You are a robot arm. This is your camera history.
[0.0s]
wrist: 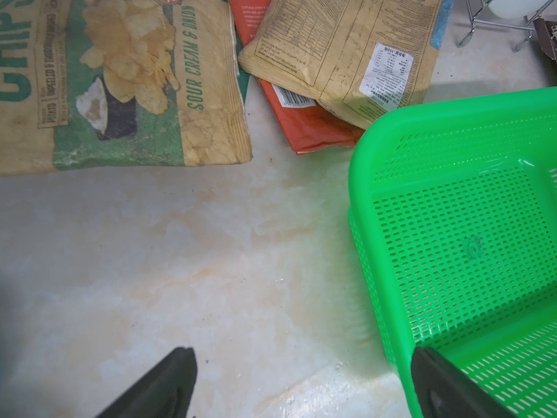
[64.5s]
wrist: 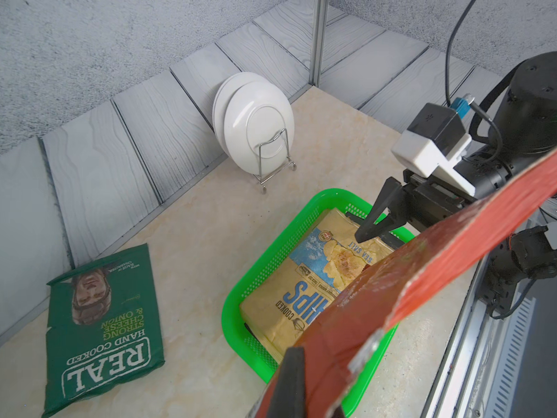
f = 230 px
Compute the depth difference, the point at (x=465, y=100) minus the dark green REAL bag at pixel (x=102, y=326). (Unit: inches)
-10.9 inches
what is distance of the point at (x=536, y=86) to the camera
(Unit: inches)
6.7 inches
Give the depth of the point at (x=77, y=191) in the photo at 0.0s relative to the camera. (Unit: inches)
8.8 inches
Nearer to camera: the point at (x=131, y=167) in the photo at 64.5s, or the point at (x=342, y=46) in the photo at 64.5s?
the point at (x=131, y=167) in the photo at 64.5s
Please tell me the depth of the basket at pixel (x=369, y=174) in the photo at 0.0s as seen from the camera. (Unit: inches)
6.7 inches
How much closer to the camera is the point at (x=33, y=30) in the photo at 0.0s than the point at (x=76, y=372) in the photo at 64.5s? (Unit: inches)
9.3 inches
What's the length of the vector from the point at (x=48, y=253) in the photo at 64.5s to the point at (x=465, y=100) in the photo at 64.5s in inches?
27.3 inches
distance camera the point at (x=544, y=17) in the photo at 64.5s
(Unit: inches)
20.2 inches
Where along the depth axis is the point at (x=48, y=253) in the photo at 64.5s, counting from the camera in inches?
19.1 inches
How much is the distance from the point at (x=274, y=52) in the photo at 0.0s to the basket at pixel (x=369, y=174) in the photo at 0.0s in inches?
6.6 inches
